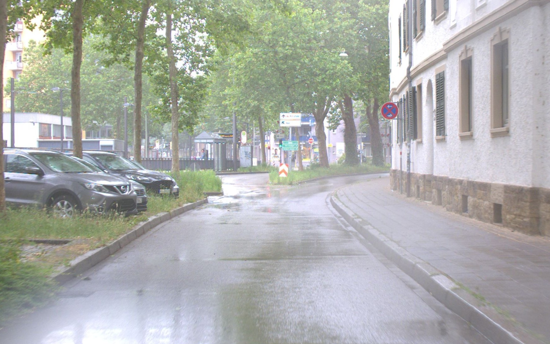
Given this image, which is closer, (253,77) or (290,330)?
(290,330)

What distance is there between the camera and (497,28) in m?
19.7

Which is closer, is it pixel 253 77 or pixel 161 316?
pixel 161 316

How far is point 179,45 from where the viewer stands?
46944 millimetres

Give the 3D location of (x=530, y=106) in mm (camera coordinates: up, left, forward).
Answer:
(1059, -4184, 17557)

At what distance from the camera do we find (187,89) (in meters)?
47.1

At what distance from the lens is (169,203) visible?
88.8 feet

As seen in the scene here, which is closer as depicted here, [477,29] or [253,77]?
[477,29]

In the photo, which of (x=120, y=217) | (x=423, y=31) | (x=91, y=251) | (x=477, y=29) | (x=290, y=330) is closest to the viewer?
(x=290, y=330)

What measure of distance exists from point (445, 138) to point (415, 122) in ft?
27.1

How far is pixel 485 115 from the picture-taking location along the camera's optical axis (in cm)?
2117

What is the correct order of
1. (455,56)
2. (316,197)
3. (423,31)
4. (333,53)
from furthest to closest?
(333,53) → (316,197) → (423,31) → (455,56)

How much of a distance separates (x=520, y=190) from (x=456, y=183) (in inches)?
291

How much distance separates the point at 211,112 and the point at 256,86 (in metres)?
25.7

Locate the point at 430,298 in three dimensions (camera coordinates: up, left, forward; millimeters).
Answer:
(-1373, -1698, 11732)

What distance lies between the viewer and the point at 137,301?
11931mm

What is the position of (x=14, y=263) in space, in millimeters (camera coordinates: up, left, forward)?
(-977, 2787, 11493)

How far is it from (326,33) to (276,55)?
18.5 feet

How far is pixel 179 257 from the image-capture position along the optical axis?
54.9 ft

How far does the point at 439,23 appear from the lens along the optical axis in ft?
92.9

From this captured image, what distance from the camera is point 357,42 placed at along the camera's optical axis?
7442cm

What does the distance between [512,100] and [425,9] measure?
12.1 metres

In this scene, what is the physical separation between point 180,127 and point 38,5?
18303 millimetres
